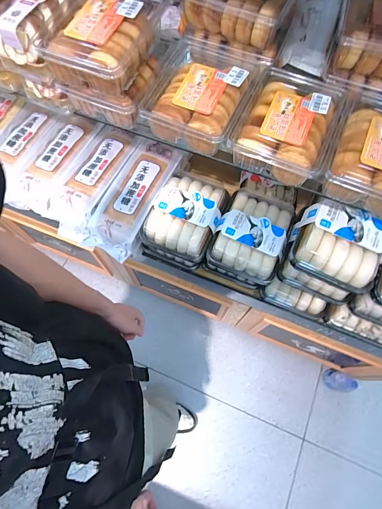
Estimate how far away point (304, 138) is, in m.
0.48
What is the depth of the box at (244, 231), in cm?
69.9
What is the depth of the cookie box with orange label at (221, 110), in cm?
52.1
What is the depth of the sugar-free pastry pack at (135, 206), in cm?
74.6
